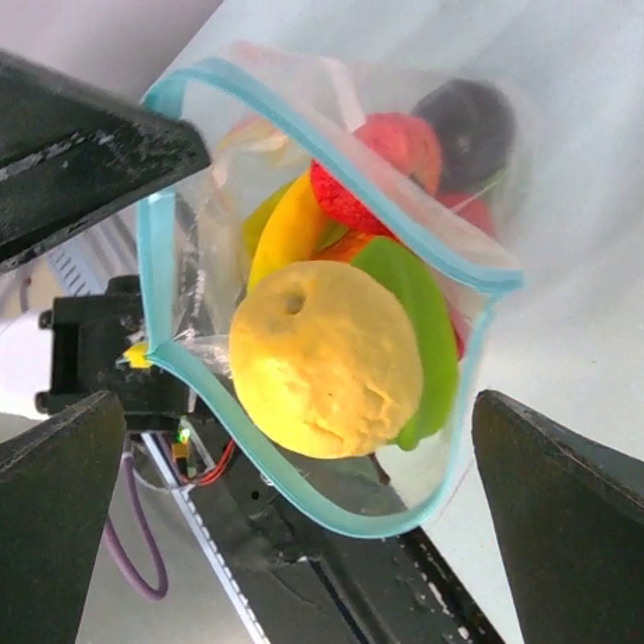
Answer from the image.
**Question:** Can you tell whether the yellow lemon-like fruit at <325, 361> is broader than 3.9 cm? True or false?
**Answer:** True.

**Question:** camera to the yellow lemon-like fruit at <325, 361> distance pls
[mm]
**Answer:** About 202 mm.

